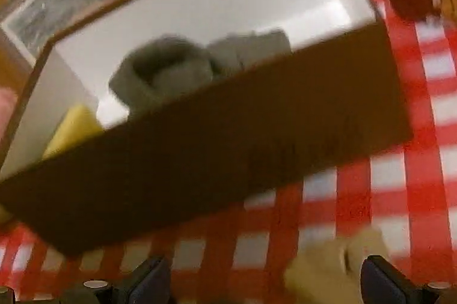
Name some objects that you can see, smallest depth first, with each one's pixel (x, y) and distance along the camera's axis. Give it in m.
1. gray cloth: [163, 69], 0.398 m
2. yellow object: [79, 124], 0.429 m

